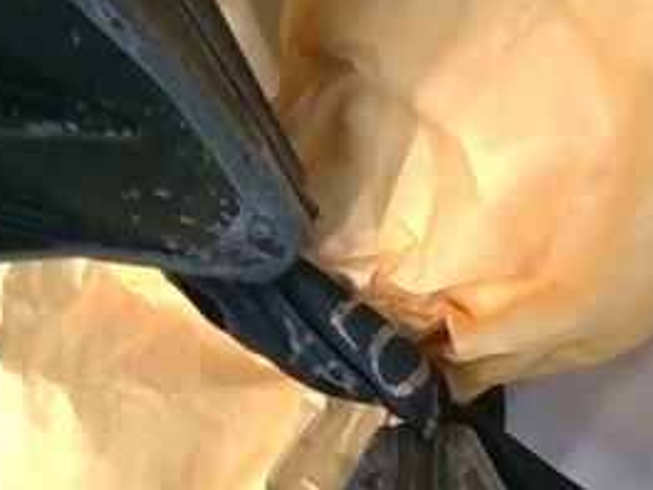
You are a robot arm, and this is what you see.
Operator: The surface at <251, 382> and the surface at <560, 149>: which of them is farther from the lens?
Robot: the surface at <251, 382>
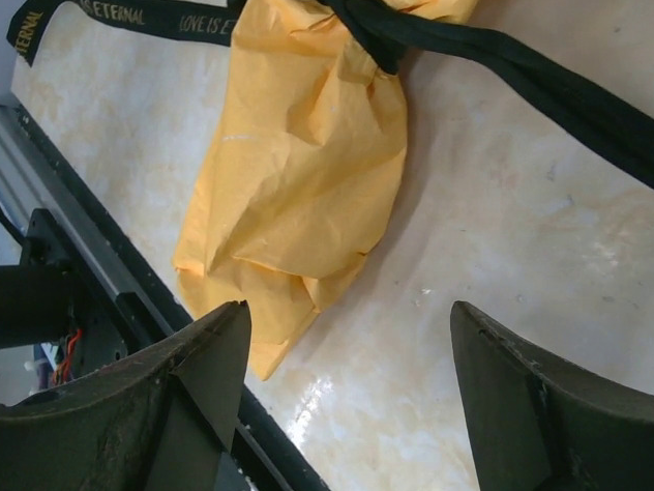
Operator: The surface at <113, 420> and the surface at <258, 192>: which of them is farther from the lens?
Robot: the surface at <258, 192>
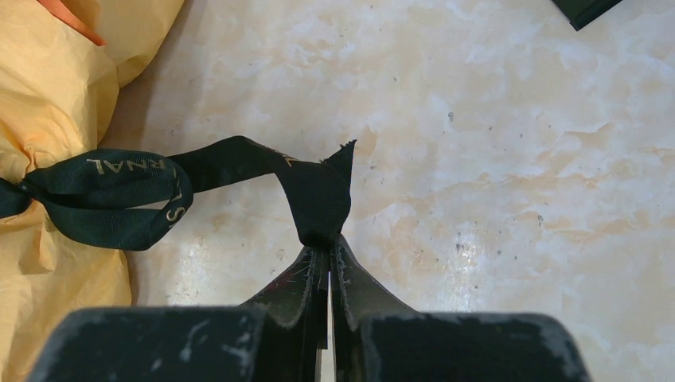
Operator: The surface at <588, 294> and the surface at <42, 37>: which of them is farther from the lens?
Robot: the surface at <588, 294>
